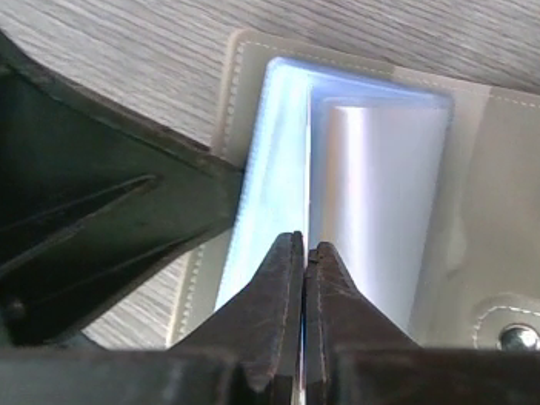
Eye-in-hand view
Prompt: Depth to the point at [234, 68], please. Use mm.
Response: 232 mm

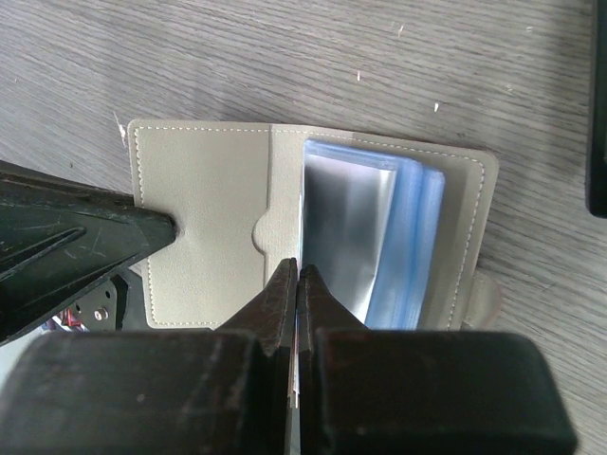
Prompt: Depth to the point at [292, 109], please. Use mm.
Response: 173 mm

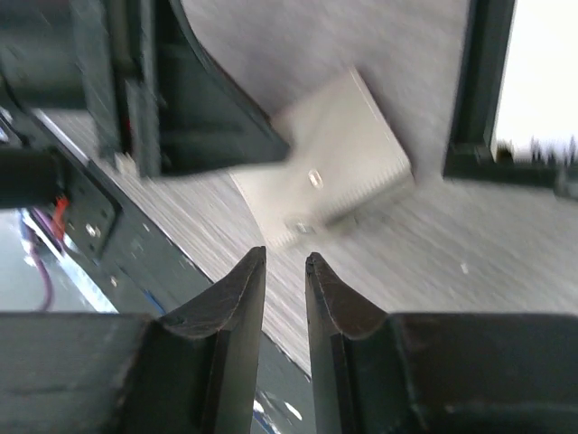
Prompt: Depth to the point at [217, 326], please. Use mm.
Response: 71 mm

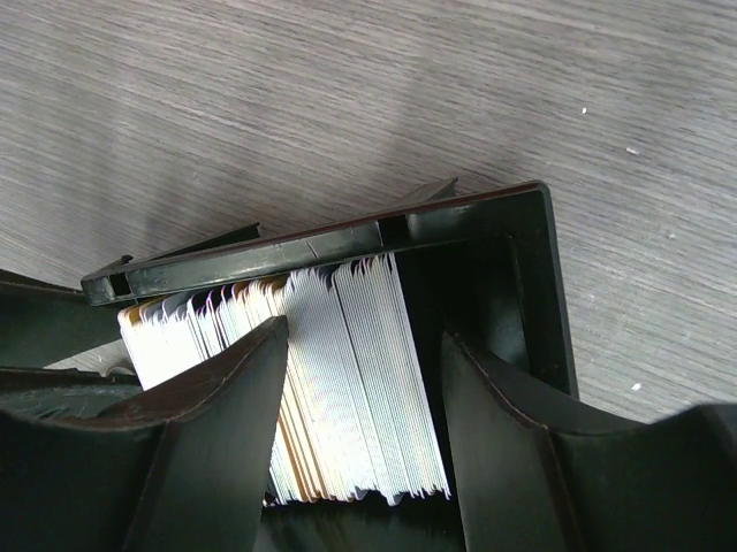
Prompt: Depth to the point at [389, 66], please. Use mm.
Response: 169 mm

